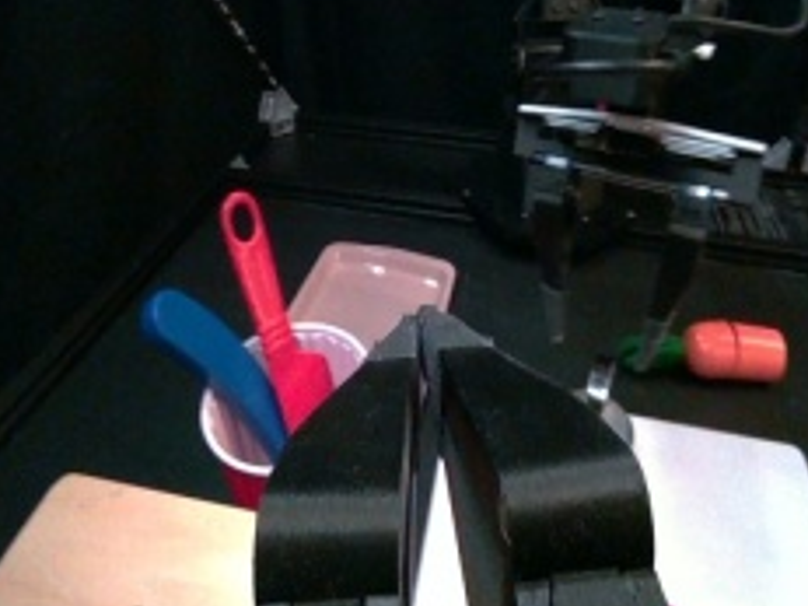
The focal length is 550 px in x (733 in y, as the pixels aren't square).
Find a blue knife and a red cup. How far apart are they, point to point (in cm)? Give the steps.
Blue knife: pixel (194, 334), depth ~ 28.9 cm
Red cup: pixel (236, 467), depth ~ 26.9 cm
Difference in the image plane ~ 5.5 cm
Depth difference = 28.9 - 26.9 = 2.0 cm
Straight-line distance = sqrt(difference in the image plane**2 + depth difference**2) = sqrt(5.5**2 + 2.0**2) = 5.9 cm
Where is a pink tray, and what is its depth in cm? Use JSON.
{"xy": [362, 288], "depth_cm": 56.4}
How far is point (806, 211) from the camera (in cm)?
67.0
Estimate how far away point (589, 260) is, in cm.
59.5
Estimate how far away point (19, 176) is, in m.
0.45
